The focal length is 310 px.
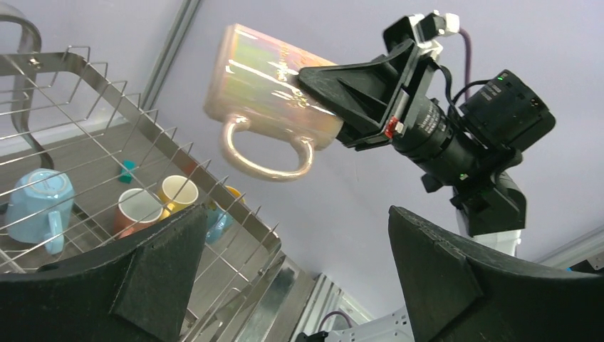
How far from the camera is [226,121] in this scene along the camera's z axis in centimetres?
24.8

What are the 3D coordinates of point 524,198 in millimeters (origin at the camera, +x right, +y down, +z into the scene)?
(234, 27, 319)

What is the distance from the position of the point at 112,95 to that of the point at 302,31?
45.0 centimetres

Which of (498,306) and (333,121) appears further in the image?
(333,121)

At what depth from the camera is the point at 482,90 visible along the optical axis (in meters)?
0.295

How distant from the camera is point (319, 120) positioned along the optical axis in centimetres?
25.8

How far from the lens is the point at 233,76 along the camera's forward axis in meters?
0.234

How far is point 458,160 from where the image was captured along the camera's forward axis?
1.003 feet

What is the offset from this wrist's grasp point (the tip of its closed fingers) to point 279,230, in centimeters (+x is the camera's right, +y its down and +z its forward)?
(-6.5, 15.5, 77.9)

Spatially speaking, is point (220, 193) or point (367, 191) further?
point (367, 191)

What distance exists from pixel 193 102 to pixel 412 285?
86.4 cm

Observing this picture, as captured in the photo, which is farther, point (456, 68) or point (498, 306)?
point (456, 68)

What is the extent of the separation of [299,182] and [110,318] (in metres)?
0.772

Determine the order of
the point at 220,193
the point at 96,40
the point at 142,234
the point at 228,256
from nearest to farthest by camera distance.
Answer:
the point at 142,234 → the point at 220,193 → the point at 96,40 → the point at 228,256

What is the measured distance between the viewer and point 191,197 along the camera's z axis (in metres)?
0.702

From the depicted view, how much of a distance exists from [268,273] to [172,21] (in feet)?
2.338

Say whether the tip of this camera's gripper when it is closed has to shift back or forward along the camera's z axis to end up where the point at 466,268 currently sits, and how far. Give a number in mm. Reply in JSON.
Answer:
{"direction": "back", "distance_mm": 70}

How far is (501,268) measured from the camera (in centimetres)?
7.1

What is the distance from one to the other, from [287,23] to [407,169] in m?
0.438

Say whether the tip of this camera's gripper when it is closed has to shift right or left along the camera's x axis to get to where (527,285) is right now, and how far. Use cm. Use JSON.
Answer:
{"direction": "right", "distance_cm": 4.6}

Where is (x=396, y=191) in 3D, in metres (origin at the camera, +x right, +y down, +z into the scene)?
(0.233, 0.045, 0.757)

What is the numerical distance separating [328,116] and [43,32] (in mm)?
582

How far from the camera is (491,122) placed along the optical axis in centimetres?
28.9

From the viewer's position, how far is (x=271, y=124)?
251 millimetres

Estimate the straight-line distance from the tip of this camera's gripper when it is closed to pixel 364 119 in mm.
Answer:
136

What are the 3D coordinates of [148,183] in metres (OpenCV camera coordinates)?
(-0.387, 0.026, 0.773)

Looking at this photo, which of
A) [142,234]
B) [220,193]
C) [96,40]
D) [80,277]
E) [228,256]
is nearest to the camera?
[80,277]
